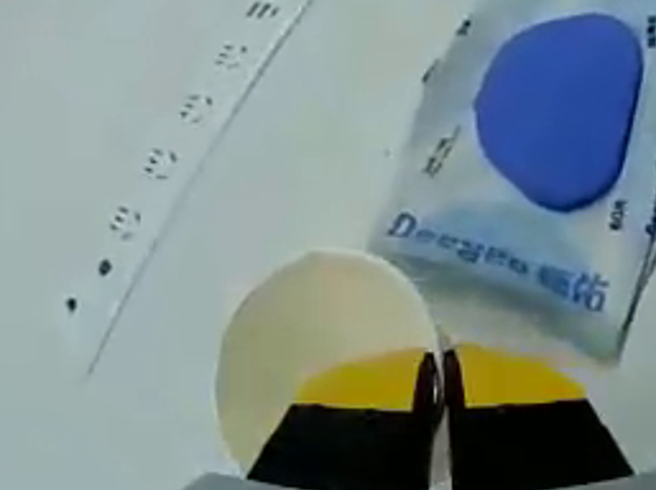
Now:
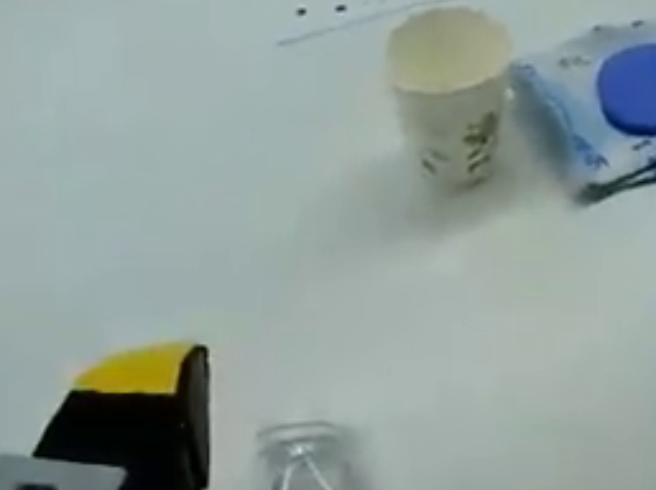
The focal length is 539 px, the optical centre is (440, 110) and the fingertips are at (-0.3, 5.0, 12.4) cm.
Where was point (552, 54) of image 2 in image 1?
[412, 168]
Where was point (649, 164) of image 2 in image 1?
[650, 236]
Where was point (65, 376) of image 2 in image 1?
out of view
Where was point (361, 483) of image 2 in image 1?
out of view
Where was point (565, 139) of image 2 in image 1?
[534, 293]
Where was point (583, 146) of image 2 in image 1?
[559, 280]
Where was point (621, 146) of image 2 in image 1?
[598, 237]
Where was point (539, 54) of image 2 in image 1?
[398, 183]
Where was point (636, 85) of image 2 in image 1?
[543, 131]
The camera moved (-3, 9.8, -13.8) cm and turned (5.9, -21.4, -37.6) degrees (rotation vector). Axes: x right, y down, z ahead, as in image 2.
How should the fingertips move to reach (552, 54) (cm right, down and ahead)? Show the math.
In image 1: (412, 168)
Lens distortion: small
With the camera's turn undone = (412, 168) rotated by (-5.9, 21.4, 37.6) degrees = (555, 260)
Disparity in y = 260 - 54 = 206 px
Pixels from centre = 260 - 110 = 150 px
Depth = (focal length · move down - pixels from centre · move ahead) / disparity = (539 · 9.8 - 150 · (-13.8)) / 206 = (5282.2 - (-2070)) / 206 = 7352.2 / 206 = 35.7 cm
Right of the camera ≈ 7.6 cm
Down from the camera ≈ -3.7 cm
From the fingertips = (right, down, depth) - fingertips = (7.6, -3.7, 35.7) - (-0.3, 5.0, 12.4) = (7.9, -8.7, 23.3) cm
Is that point where the fingertips would close? no
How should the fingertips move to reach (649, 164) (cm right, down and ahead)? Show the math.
In image 1: (650, 236)
Lens distortion: noticeable, but triangulation still works here
With the camera's turn undone = (650, 236) rotated by (-5.9, 21.4, 37.6) degrees = (745, 533)
Disparity in y = 533 - 164 = 369 px
Pixels from centre = 533 - 110 = 423 px
Depth = (focal length · move down - pixels from centre · move ahead) / disparity = (539 · 9.8 - 423 · (-13.8)) / 369 = (5282.2 - (-5837.4)) / 369 = 11119.6 / 369 = 30.1 cm
Right of the camera ≈ 12.4 cm
Down from the camera ≈ 3.2 cm
From the fingertips = (right, down, depth) - fingertips = (12.4, 3.2, 30.1) - (-0.3, 5.0, 12.4) = (12.7, -1.8, 17.7) cm
Is that point where the fingertips would close? no
